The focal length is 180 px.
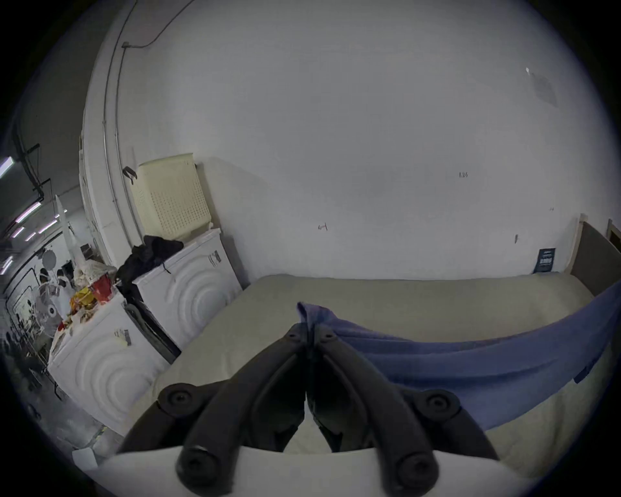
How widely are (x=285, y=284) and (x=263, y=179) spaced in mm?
555

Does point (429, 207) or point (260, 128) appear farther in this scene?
point (260, 128)

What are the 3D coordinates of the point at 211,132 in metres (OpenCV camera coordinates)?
(-0.586, -0.690, 0.832)

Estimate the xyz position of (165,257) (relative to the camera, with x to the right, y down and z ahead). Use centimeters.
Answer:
(-66.9, 3.6, 67.2)

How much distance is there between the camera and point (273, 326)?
67.7cm

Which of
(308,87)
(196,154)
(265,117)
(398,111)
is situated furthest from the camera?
(196,154)

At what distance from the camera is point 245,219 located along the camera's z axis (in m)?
1.020

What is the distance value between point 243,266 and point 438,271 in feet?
3.866

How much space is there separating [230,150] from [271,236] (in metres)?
0.541

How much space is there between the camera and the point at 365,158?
65.2 cm

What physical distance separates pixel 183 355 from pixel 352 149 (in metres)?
1.103

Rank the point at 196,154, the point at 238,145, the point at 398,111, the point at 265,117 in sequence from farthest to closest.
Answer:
the point at 196,154, the point at 238,145, the point at 265,117, the point at 398,111

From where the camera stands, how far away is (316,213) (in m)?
0.844

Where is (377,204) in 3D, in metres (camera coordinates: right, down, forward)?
(0.277, -0.188, 0.719)

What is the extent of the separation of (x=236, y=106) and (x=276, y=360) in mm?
1084

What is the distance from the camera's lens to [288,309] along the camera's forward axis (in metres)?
0.760

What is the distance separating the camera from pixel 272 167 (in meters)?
0.816

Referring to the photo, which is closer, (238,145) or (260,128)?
(260,128)

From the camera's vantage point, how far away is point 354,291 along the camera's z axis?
79.7 centimetres

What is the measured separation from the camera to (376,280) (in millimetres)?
835

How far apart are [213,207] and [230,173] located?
11.54 inches

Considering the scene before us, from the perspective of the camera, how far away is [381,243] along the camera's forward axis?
78.6cm

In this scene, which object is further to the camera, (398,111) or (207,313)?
(207,313)
